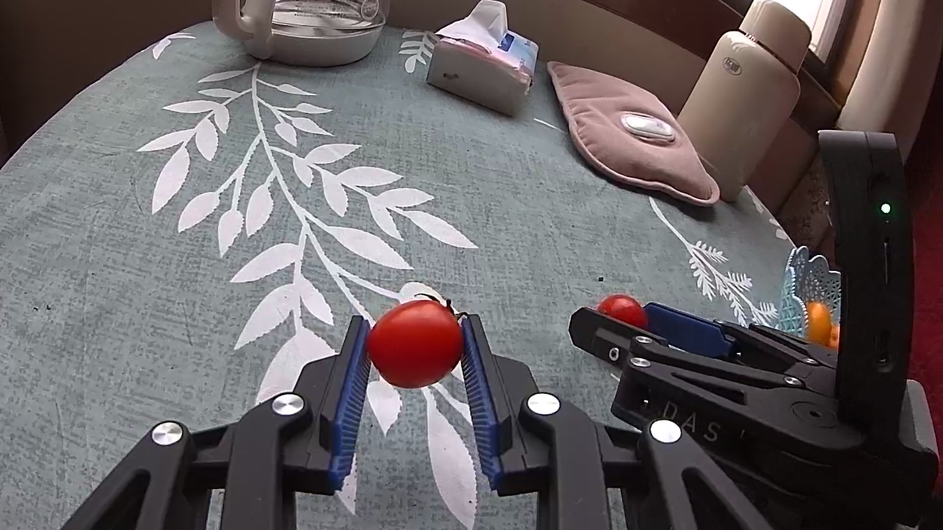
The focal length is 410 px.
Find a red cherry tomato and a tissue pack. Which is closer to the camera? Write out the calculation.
Red cherry tomato: at (417, 343), depth ~ 10.5 cm
Tissue pack: at (483, 63), depth ~ 34.2 cm
Comparison: 10.5 < 34.2
Answer: red cherry tomato
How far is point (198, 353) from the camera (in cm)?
14.1
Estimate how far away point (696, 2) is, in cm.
47.3
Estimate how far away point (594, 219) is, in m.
0.271
